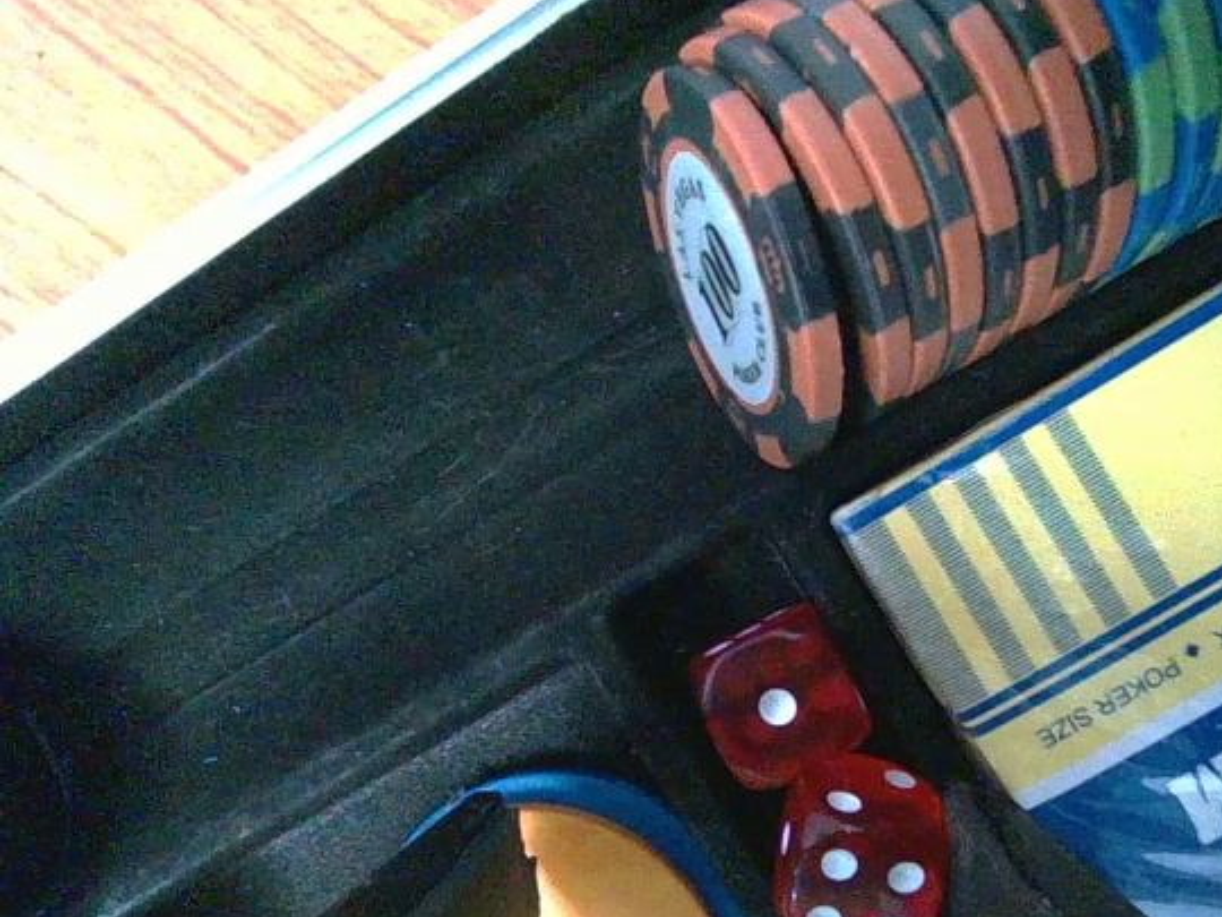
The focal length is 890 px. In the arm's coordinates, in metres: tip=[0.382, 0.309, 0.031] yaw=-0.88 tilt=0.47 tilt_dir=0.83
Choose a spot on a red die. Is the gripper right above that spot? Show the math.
Red die: pixel (777, 693)
Where the gripper would land: (736, 831)
Gap right in the picture ≈ 0.004 m
Gap up in the picture ≈ 0.016 m
Picture right, in the arm's axes = (cos(yaw), sin(yaw)) = (cos(-0.88), sin(-0.88)) = (0.637, -0.771)
Picture up, in the arm's axes = (-sin(yaw), cos(yaw)) = (0.771, 0.637)
Move = gap right * picture right + gap up * picture up = 0.004 * (0.637, -0.771) + 0.016 * (0.771, 0.637) = (0.015, 0.007) m
Goal = tip + move = (0.382, 0.309) + (0.015, 0.007) = (0.397, 0.316) m
Distance to move = sqrt(0.015^2 + 0.007^2) = 0.017 m
Lined up (within 0.02 m)? 0.017 < 0.02, so yes
